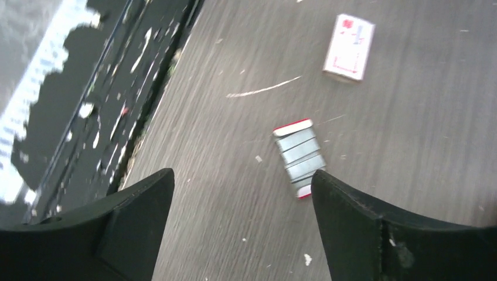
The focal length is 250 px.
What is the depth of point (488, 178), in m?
0.259
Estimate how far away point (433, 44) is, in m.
0.282
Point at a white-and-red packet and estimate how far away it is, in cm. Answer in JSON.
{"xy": [349, 47], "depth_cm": 26.3}
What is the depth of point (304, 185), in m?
0.246
